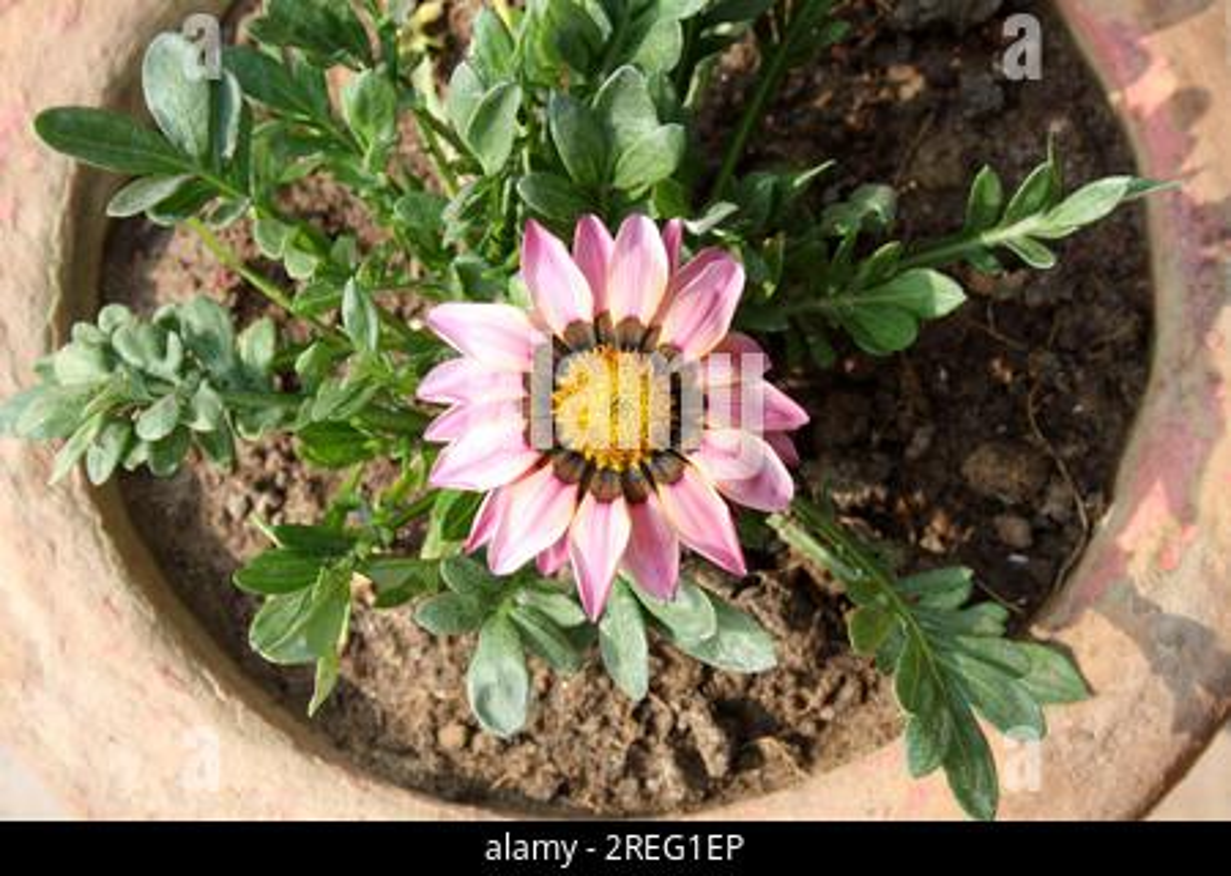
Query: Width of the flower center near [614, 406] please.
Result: roughly 0.024 m
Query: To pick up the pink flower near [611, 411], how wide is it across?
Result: roughly 0.073 m
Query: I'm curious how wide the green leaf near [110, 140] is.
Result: roughly 0.012 m
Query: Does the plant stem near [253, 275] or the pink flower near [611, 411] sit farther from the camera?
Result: the plant stem
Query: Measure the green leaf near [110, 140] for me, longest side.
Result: roughly 0.034 m
